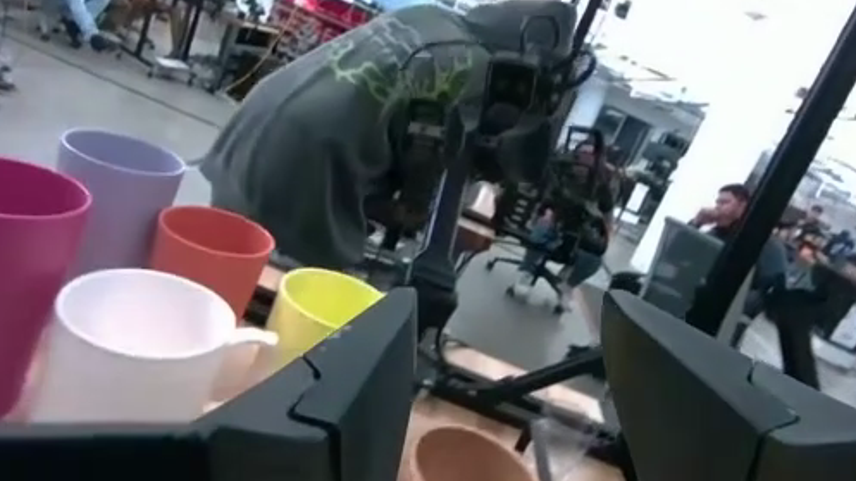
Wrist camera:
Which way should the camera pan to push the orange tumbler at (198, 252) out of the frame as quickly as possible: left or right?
Right
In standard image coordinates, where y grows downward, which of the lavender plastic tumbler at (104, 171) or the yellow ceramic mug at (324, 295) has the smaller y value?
The lavender plastic tumbler
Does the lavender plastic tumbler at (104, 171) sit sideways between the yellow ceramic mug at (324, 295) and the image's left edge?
Yes
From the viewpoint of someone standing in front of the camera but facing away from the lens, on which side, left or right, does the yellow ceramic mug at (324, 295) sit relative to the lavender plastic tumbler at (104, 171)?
Right
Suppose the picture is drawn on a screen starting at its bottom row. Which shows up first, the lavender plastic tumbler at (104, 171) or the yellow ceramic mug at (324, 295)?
The yellow ceramic mug
